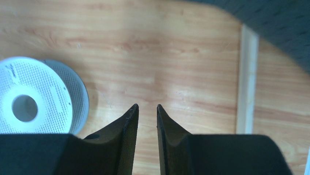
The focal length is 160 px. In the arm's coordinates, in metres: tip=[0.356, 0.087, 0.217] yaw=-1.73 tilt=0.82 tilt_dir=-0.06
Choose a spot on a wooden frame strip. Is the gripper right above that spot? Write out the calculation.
Wooden frame strip: pixel (247, 79)
Where the gripper would land: (160, 91)
Gap right in the picture ~ 0.164 m
Gap up in the picture ~ 0.025 m
Picture right, in the arm's axes = (cos(yaw), sin(yaw)) = (cos(-1.73), sin(-1.73)) = (-0.159, -0.987)
Picture up, in the arm's axes = (-sin(yaw), cos(yaw)) = (0.987, -0.159)
Move = gap right * picture right + gap up * picture up = 0.164 * (-0.159, -0.987) + 0.025 * (0.987, -0.159) = (-0.001, -0.166) m
Target = tip + move = (0.356, 0.087) + (-0.001, -0.166) = (0.355, -0.079) m
Length of the move = sqrt((-0.001)**2 + (-0.166)**2) = 0.166 m
Lined up (within 0.02 m)? 0.166 >= 0.02, so no
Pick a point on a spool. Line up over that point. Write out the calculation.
Spool: pixel (34, 95)
Where the gripper would land: (160, 91)
Gap right in the picture ~ -0.237 m
Gap up in the picture ~ -0.006 m
Picture right, in the arm's axes = (cos(yaw), sin(yaw)) = (cos(-1.73), sin(-1.73)) = (-0.159, -0.987)
Picture up, in the arm's axes = (-sin(yaw), cos(yaw)) = (0.987, -0.159)
Move = gap right * picture right + gap up * picture up = -0.237 * (-0.159, -0.987) + (-0.006) * (0.987, -0.159) = (0.032, 0.235) m
Target = tip + move = (0.356, 0.087) + (0.032, 0.235) = (0.388, 0.322) m
Length of the move = sqrt(0.032**2 + 0.235**2) = 0.237 m
Lined up already (within 0.02 m)? 0.237 >= 0.02, so no
